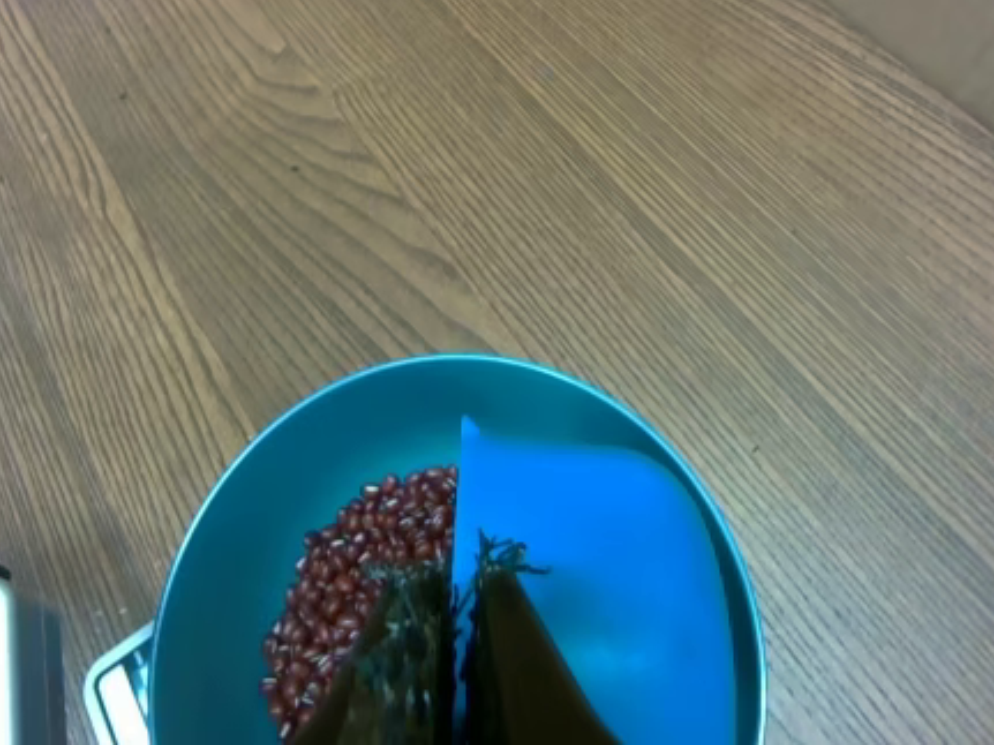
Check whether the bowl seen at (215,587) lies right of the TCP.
Nope
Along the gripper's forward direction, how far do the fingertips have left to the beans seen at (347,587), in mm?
About 124 mm
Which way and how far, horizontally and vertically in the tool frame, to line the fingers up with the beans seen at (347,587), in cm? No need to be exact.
4 cm to the left, 12 cm down
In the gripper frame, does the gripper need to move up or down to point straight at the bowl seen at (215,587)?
Down
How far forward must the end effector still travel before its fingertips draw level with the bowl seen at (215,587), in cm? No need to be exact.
About 10 cm
